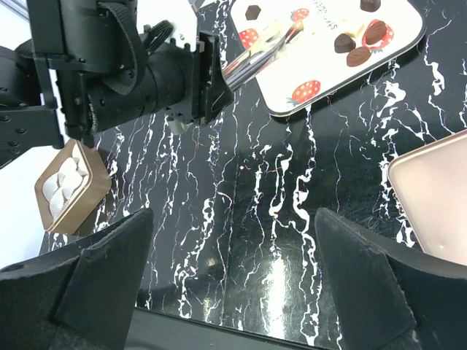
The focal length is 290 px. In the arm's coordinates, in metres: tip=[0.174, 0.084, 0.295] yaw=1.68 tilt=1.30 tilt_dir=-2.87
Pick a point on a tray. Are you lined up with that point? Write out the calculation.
Tray: at (315, 71)
Where the gripper would land if lowered vertically: (345, 261)
Error right in the image ≈ -0.001 m
Error up in the image ≈ 0.311 m
Image right, in the arm's axes = (cos(yaw), sin(yaw)) = (cos(1.68), sin(1.68)) = (-0.109, 0.994)
Image up, in the arm's axes = (-sin(yaw), cos(yaw)) = (-0.994, -0.109)
Move = error right × image right + error up × image up = -0.001 × (-0.109, 0.994) + 0.311 × (-0.994, -0.109) = (-0.309, -0.035) m
Goal = tip + move = (0.174, 0.084) + (-0.309, -0.035) = (-0.135, 0.049) m
Length of the move = √((-0.309)² + (-0.035)²) = 0.311 m
Lined up (within 0.02 m)? 0.311 ≥ 0.02, so no
